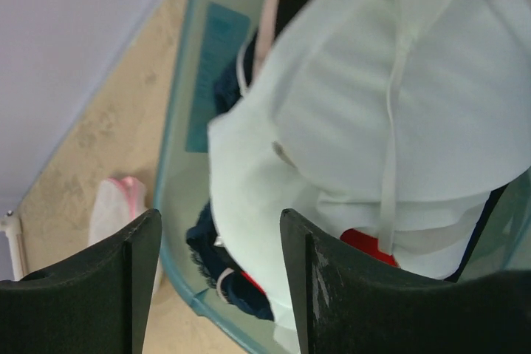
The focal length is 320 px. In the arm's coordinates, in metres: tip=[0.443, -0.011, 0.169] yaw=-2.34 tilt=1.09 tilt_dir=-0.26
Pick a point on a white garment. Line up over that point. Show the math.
White garment: pixel (456, 88)
Going straight down, the gripper lands at: (269, 208)
Error right in the picture ≈ 0.084 m
Error up in the picture ≈ 0.055 m
Picture right, in the arm's axes = (cos(yaw), sin(yaw)) = (cos(-2.34), sin(-2.34)) = (-0.696, -0.718)
Picture up, in the arm's axes = (-sin(yaw), cos(yaw)) = (0.718, -0.696)
Move = error right · picture right + error up · picture up = 0.084 · (-0.696, -0.718) + 0.055 · (0.718, -0.696) = (-0.019, -0.099) m
Goal = tip + move = (0.443, -0.011) + (-0.019, -0.099) = (0.424, -0.110) m
Length of the move = √((-0.019)² + (-0.099)²) = 0.101 m
Already lined up (within 0.02 m)? 0.101 ≥ 0.02, so no
